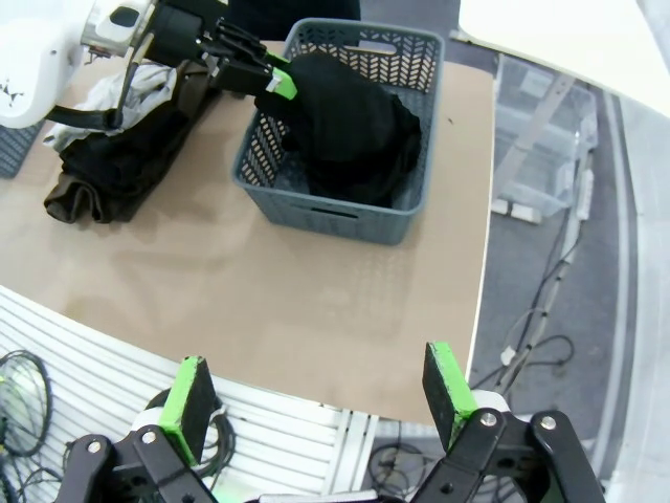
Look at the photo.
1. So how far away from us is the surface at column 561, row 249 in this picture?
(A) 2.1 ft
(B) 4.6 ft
(B) 4.6 ft
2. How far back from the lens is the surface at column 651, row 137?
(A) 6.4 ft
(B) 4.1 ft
(B) 4.1 ft
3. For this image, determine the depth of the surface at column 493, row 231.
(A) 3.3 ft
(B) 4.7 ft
(B) 4.7 ft
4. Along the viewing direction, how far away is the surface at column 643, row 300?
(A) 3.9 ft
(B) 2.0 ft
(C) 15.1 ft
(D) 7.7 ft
(A) 3.9 ft
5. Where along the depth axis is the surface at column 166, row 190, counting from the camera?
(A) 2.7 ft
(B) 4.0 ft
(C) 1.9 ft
(C) 1.9 ft
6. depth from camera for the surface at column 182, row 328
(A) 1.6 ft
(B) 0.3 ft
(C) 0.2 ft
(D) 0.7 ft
(A) 1.6 ft
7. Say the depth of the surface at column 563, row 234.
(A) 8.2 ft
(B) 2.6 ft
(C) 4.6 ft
(C) 4.6 ft
